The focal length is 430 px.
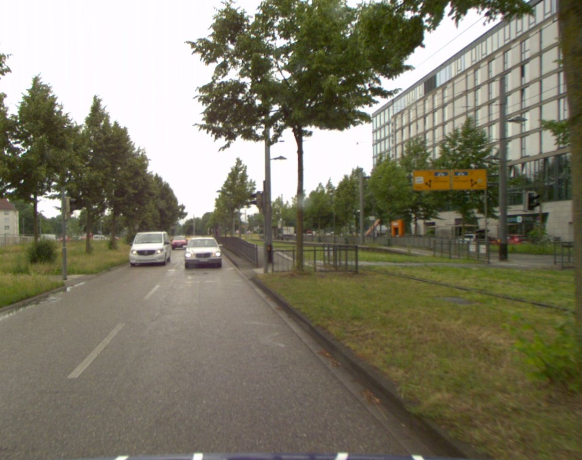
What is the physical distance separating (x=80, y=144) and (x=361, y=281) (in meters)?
23.7

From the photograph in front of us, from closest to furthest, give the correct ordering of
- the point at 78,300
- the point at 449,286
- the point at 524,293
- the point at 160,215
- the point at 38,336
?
the point at 38,336 < the point at 78,300 < the point at 524,293 < the point at 449,286 < the point at 160,215

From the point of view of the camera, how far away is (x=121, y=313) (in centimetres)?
889

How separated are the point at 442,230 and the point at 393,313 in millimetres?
72467

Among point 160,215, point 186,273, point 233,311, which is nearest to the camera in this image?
point 233,311

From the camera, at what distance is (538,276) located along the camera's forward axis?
15.5 meters

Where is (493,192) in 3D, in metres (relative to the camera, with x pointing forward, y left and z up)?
(50.40, -20.07, 3.83)

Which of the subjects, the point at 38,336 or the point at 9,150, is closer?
the point at 38,336

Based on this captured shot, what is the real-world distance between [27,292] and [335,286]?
27.8 feet

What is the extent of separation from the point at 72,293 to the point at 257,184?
21.8 meters

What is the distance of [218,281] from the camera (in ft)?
48.7

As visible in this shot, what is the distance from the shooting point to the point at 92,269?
58.1ft

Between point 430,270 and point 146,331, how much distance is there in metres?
12.6

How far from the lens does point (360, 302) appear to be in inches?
371

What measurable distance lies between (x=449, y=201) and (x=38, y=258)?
40770 millimetres

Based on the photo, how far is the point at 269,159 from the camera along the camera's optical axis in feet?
66.4

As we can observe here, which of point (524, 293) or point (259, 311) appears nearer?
point (259, 311)

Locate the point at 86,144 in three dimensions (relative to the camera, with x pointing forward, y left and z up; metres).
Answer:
(28.33, 14.72, 6.17)

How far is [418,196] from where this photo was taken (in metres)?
54.7

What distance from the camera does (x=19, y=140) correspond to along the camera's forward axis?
765 inches

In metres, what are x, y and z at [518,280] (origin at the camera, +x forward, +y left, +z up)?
(14.54, -6.50, -1.53)

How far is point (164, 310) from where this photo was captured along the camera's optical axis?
30.3ft
